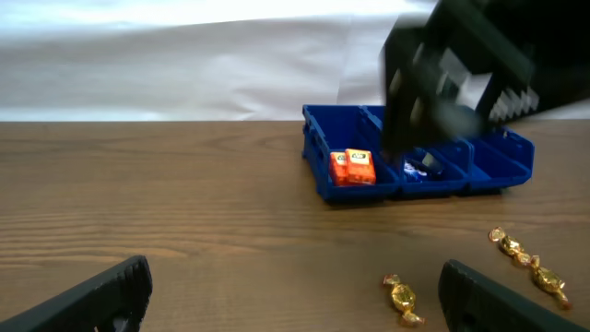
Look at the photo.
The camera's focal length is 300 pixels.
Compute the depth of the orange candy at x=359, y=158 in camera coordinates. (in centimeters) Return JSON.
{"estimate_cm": 40.6}
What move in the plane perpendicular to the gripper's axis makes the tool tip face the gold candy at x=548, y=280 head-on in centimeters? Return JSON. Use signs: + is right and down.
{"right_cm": 24.9, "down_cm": 15.9}
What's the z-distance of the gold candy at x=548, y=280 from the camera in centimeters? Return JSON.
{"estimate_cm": 29.6}
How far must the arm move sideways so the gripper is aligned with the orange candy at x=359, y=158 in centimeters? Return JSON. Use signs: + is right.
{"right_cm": 7.7}
